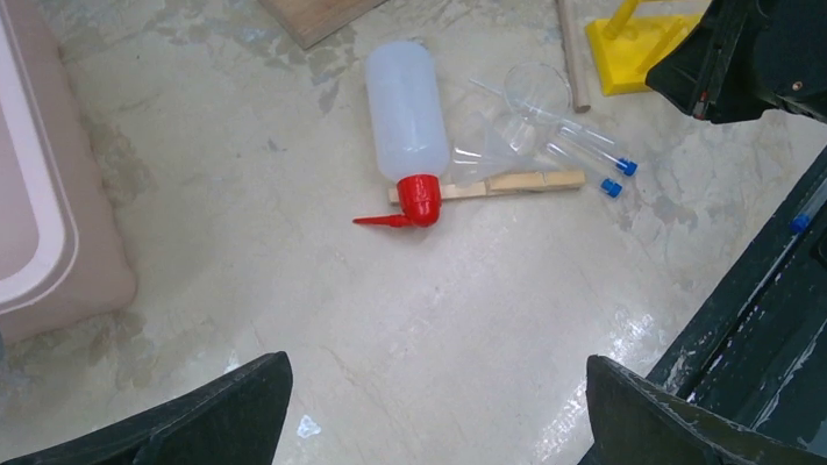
[request] Looking at the image, is the bottle @ (401, 81) situated on the gripper's left or right? Tell me briefly.
[reply] The answer is left.
[request] How far apart sideways are the gripper tips and the wooden stick @ (518, 183), and in what direction? Tell me briefly.
[reply] 5.7 centimeters to the right, roughly.
[request] Compute the distance along the gripper's forward axis from the finger tips to the wooden stick @ (518, 183). Tell me briefly.
[reply] About 27.7 centimeters.
[request] What's the remaining forward stroke to the bottle @ (401, 81)? Tell me briefly.
[reply] The bottle @ (401, 81): 30.4 centimeters.
[request] Must the jaws be moved left so they line up with the pink bin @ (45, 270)? (Y/N)
[reply] Y
[request] How far ahead, along the approach direction, is the pink bin from the gripper fingers? Tell me briefly.
[reply] It's 8.3 centimeters.
